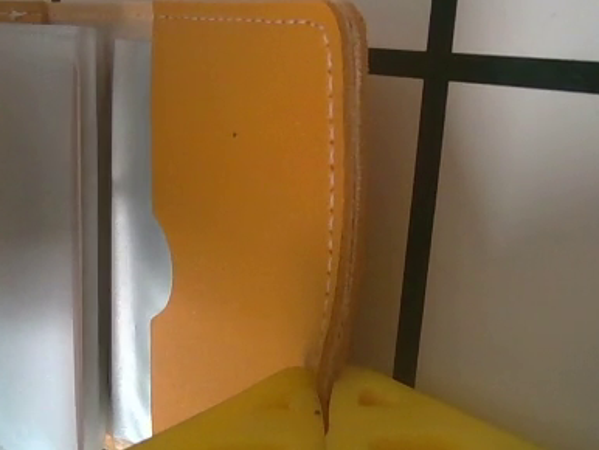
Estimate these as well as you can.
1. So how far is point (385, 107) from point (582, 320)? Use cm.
Roughly 4.0 cm
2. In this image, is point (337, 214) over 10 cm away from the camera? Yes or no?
No
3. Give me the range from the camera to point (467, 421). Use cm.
Roughly 7.4 cm
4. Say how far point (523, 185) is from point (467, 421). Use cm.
Roughly 3.1 cm
